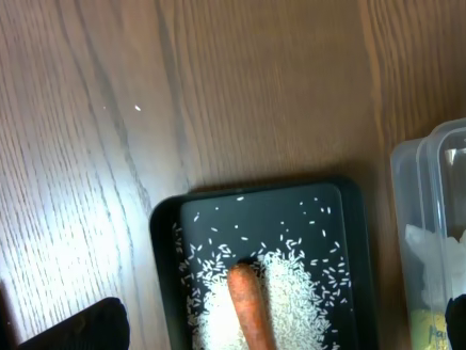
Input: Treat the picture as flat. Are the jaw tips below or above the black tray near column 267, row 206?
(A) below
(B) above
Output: (A) below
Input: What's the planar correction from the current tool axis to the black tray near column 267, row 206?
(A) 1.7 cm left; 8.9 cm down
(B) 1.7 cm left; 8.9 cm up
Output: (A) 1.7 cm left; 8.9 cm down
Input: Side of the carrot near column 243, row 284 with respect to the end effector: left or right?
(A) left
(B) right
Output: (A) left
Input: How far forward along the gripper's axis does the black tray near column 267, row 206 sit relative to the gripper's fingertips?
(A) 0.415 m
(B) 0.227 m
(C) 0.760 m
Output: (B) 0.227 m
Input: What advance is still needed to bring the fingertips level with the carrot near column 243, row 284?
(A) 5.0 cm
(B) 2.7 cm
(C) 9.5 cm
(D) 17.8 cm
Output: (D) 17.8 cm
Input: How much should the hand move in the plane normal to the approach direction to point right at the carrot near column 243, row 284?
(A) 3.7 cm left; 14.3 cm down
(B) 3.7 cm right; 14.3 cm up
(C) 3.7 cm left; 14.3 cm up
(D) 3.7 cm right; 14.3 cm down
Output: (A) 3.7 cm left; 14.3 cm down
